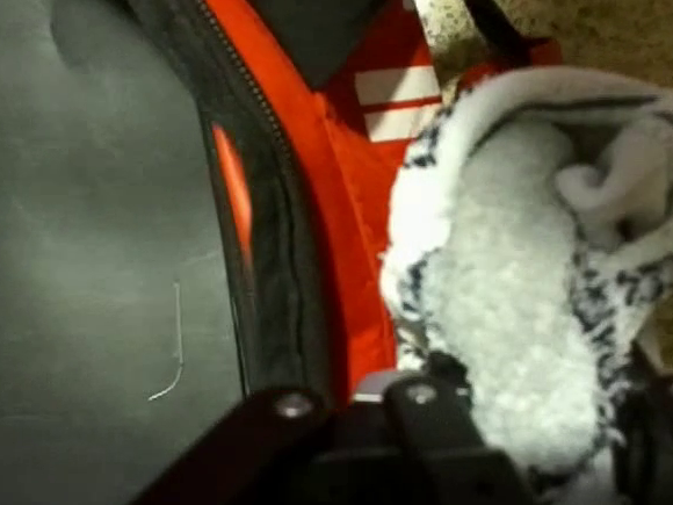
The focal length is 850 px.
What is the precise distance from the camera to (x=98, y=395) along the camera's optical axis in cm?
35.4

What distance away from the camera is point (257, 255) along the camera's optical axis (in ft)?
0.67

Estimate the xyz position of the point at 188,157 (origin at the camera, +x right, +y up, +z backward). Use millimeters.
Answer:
(-60, 39, -351)

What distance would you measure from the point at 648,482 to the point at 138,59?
277 mm

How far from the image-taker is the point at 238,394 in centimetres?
34.9

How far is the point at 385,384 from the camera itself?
0.442 feet

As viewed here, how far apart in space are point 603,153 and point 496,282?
2.8 centimetres

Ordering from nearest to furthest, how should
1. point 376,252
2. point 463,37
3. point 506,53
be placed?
point 376,252, point 506,53, point 463,37

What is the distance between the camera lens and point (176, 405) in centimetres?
35.1

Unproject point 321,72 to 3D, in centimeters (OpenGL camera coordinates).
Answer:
(-0.4, 4.8, -22.9)

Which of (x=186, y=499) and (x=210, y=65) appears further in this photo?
(x=210, y=65)

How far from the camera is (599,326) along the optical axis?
0.14 meters

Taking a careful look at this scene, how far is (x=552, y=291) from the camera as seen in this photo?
0.448 ft

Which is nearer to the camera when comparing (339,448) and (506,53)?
(339,448)

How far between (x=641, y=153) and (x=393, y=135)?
0.16 m

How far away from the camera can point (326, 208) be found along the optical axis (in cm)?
21.7

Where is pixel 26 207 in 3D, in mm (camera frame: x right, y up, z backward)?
(-128, 19, -359)

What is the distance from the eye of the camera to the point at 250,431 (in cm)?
11.6

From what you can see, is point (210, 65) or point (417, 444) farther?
point (210, 65)

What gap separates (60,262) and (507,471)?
29.1cm

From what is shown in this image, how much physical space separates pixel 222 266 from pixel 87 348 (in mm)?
66

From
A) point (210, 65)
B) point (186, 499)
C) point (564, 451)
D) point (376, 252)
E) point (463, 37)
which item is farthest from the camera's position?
point (463, 37)

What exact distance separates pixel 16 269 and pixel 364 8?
20.2 centimetres
